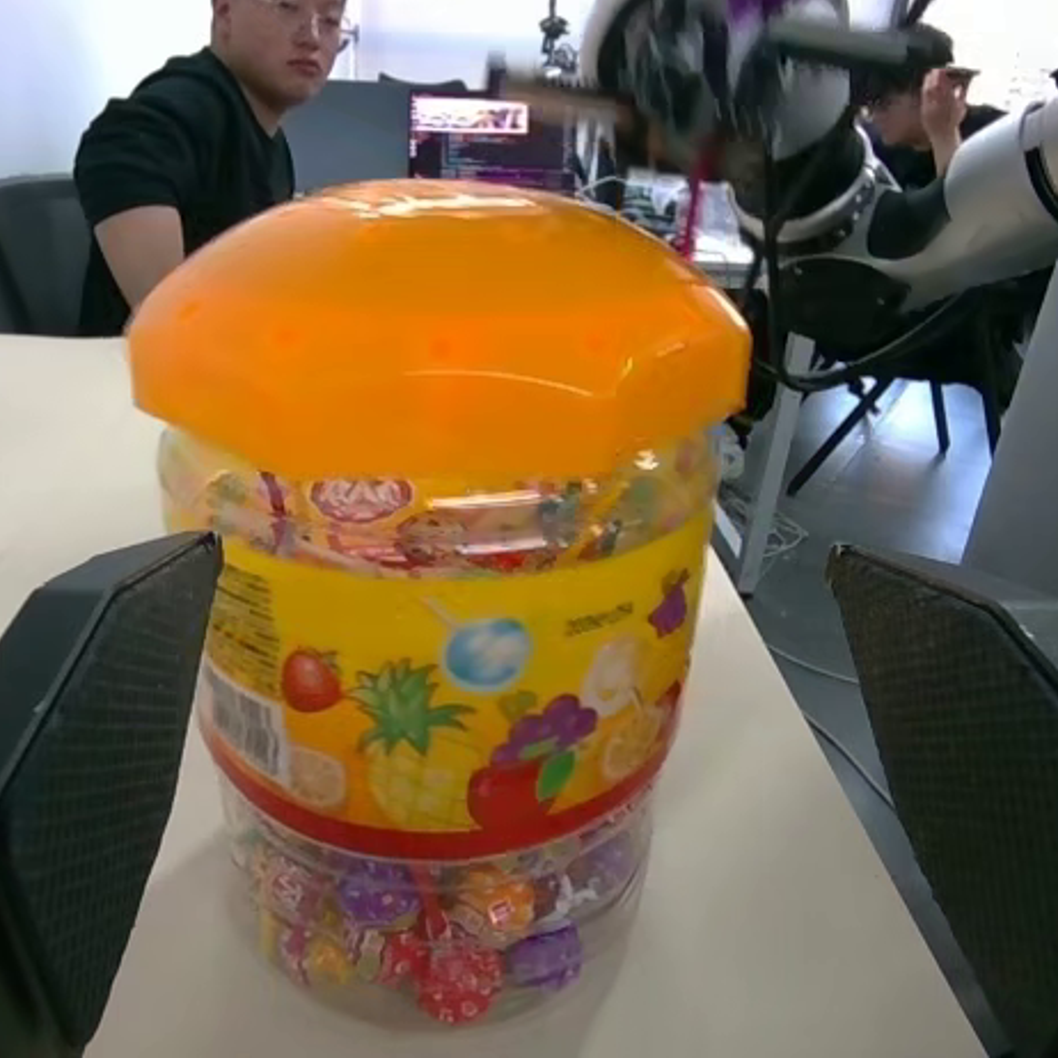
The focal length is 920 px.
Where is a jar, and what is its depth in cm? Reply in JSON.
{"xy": [445, 601], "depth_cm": 16.5}
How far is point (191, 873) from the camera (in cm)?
28.5
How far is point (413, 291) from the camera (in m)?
0.157
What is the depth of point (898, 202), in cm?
39.7
